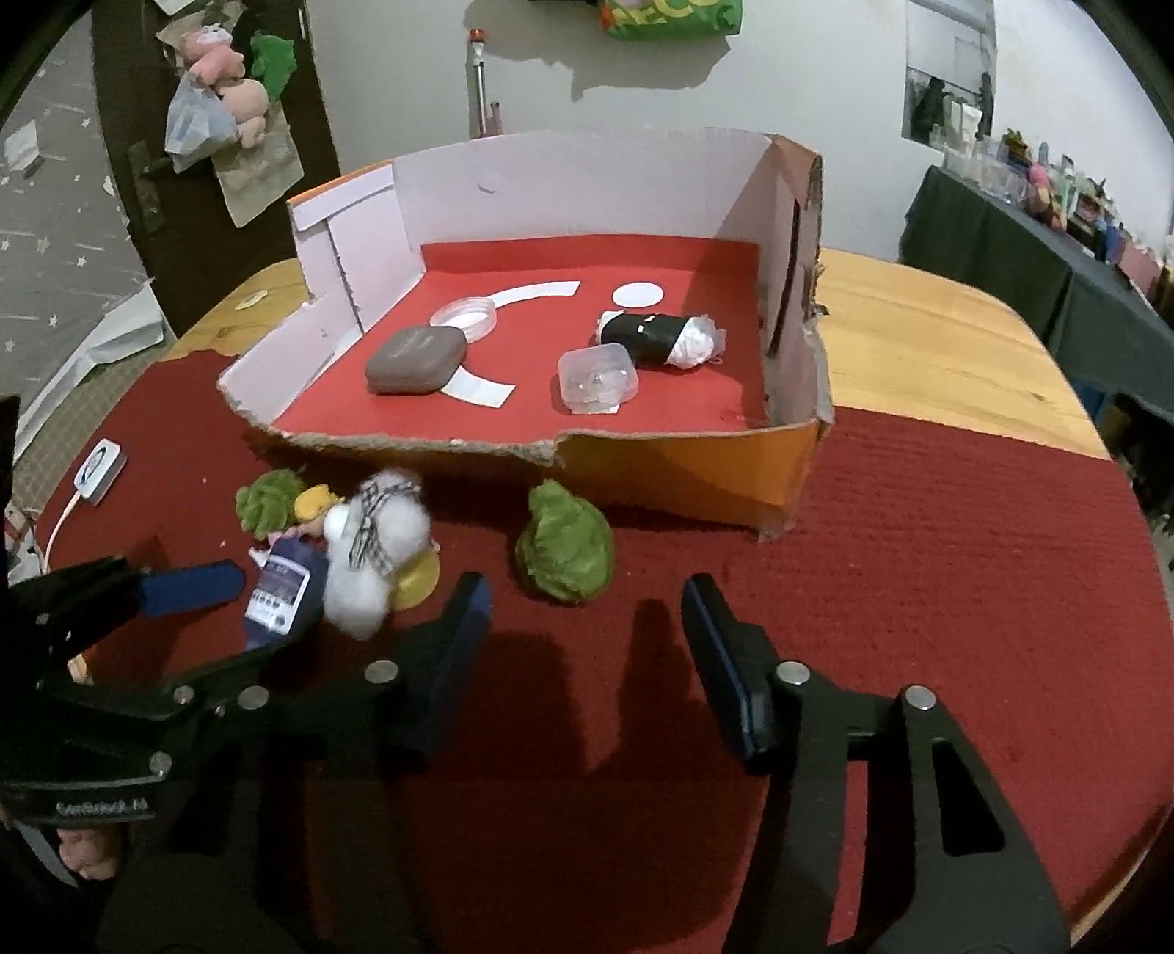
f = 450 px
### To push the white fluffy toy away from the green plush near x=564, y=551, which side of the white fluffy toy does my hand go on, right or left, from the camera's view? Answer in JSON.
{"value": "right"}

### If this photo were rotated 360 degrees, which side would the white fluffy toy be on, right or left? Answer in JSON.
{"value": "left"}

